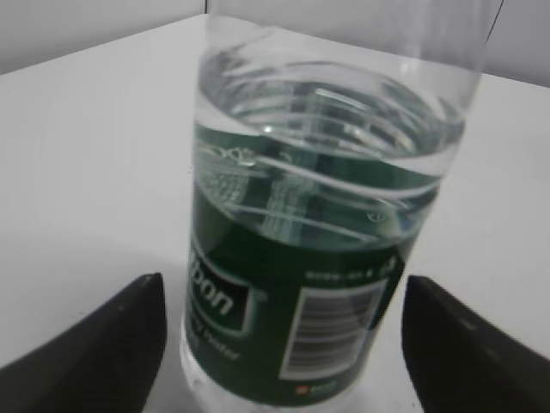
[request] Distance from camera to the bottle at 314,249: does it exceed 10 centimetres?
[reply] No.
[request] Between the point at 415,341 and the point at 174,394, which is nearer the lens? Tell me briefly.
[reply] Should be the point at 415,341.
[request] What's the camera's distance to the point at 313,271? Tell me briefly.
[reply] About 8.8 centimetres from the camera.
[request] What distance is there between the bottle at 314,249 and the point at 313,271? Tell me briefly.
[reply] 0.5 centimetres or so.
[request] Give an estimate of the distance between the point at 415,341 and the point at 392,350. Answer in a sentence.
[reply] My estimate is 5.7 centimetres.
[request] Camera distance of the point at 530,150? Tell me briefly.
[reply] Approximately 34.3 centimetres.
